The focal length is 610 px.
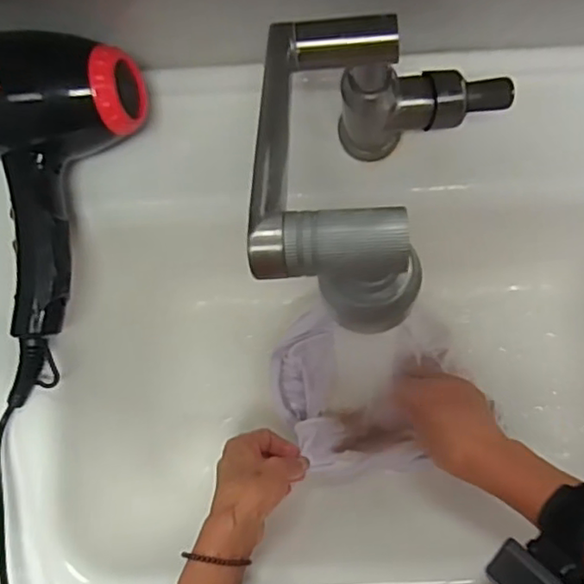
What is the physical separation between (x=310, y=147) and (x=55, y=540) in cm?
37.6

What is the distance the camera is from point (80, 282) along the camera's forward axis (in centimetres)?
53.3

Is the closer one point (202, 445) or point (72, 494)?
point (72, 494)

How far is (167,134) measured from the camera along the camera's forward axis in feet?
1.77

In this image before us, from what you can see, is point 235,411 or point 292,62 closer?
point 292,62

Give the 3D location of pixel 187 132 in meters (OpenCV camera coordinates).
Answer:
(-0.084, -0.130, 0.547)

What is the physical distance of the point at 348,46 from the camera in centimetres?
36.9

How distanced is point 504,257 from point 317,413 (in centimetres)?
23.4

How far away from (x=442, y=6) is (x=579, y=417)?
0.38 metres

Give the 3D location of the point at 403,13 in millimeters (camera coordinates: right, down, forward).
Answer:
(92, -218, 509)

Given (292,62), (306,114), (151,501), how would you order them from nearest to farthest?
(292,62), (306,114), (151,501)

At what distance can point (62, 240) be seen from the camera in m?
0.48

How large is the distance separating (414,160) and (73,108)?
0.27m

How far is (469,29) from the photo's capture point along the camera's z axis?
501 mm

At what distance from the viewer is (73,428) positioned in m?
0.53

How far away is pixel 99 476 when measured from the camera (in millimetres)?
541

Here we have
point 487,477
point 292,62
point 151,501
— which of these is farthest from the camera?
point 151,501

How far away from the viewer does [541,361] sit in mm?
584

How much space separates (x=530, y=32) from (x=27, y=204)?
0.40 m

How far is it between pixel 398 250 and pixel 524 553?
264 mm

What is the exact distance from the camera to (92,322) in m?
0.54

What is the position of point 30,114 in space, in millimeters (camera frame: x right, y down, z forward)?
(-190, -127, 497)

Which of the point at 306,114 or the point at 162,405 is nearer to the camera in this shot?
the point at 306,114
